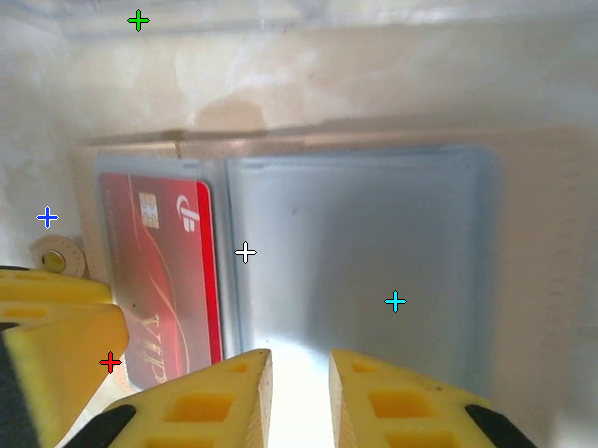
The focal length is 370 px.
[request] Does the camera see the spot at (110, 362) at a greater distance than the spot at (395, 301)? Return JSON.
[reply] {"value": true}
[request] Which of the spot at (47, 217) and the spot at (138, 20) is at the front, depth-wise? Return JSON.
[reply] {"value": "spot at (138, 20)"}
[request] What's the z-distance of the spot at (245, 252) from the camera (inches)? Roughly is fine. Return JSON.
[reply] {"value_in": 4}
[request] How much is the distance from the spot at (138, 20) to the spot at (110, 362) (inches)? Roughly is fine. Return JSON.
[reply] {"value_in": 4}
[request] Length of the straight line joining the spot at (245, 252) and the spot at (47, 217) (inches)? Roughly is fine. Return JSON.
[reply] {"value_in": 4}
